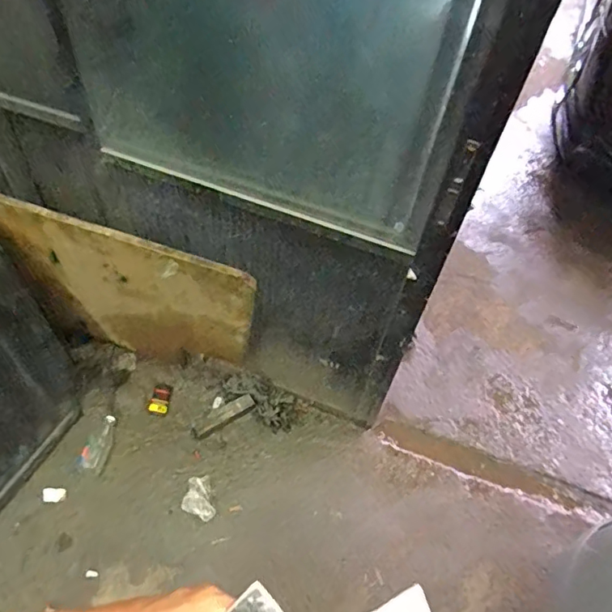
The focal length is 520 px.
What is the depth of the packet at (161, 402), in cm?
169.2
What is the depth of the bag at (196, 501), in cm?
151.5
